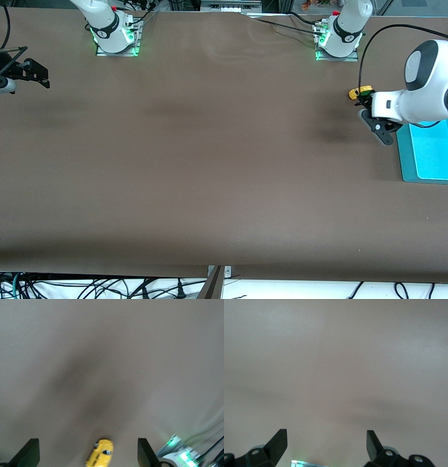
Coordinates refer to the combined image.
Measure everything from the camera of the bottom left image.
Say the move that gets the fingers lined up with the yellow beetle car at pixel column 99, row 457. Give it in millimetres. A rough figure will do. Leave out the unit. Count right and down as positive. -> (9, 159)
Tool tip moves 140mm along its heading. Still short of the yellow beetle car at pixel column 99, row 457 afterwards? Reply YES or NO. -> YES
